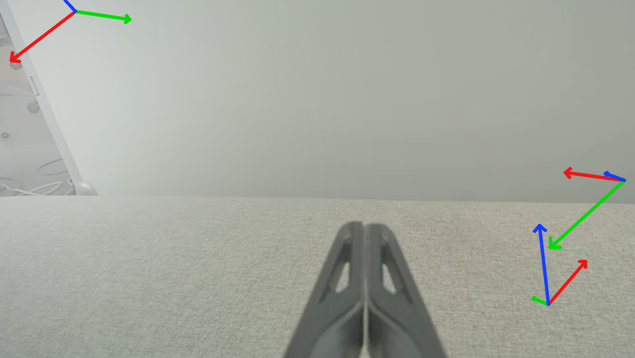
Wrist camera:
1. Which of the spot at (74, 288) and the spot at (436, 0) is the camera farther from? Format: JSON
{"answer": "spot at (436, 0)"}
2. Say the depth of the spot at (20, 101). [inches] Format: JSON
{"answer_in": 108.7}
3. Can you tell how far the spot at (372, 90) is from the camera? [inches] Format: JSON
{"answer_in": 24.4}
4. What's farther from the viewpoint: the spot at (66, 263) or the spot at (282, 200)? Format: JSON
{"answer": "spot at (282, 200)"}
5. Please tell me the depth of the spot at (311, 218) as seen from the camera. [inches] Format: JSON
{"answer_in": 17.1}
